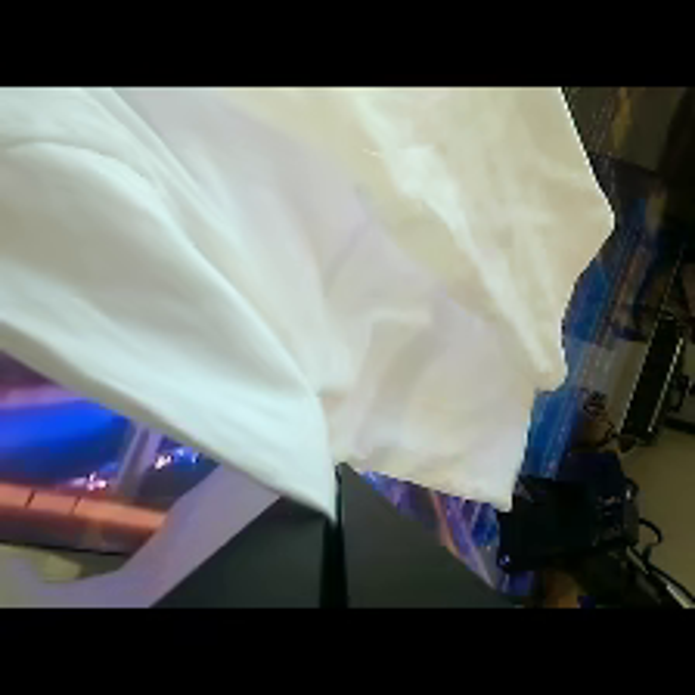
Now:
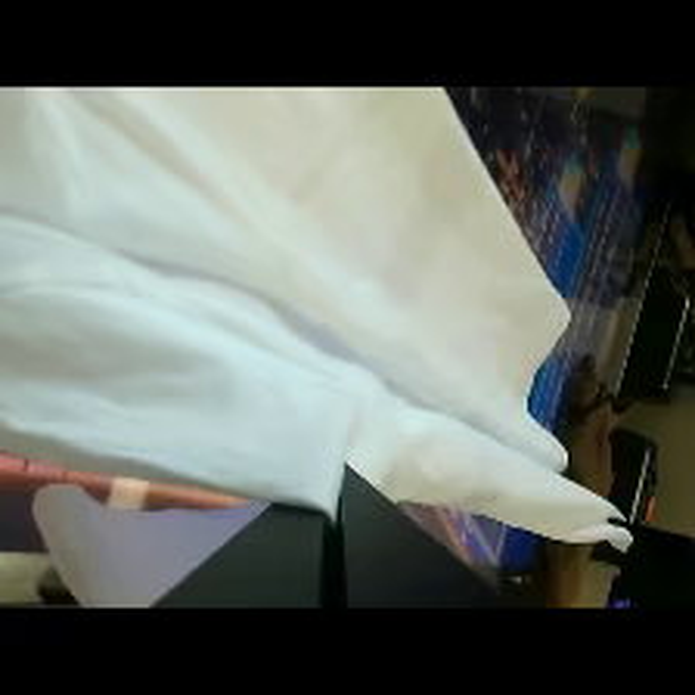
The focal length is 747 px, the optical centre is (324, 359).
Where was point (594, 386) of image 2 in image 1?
[604, 424]
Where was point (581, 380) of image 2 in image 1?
[592, 416]
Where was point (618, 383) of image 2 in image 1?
[621, 422]
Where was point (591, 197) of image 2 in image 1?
[617, 234]
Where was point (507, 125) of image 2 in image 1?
hidden
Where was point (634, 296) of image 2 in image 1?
[645, 337]
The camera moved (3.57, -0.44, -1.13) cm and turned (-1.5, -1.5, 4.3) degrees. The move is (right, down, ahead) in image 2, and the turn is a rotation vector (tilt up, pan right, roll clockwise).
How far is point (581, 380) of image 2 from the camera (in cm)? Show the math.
Same point in image 1: (592, 416)
Lens distortion: small
Corrected for the turn = (592, 416) rotated by (1.5, 1.5, -4.3) degrees = (617, 376)
Parallax in x = 617 - 581 = 36 px
Pixels from centre = 617 - 324 = 293 px
Depth = (focal length × move right - pixels from centre × move ahead) / parallax = (747 × 3.57 - 293 × (-1.13)) / 36 = (2666.79 - (-331.09)) / 36 = 2997.88 / 36 = 83.3 cm
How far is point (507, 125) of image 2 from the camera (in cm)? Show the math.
Same point in image 1: hidden, so can't triangulate
Depth by eye ≈ 55.6 cm
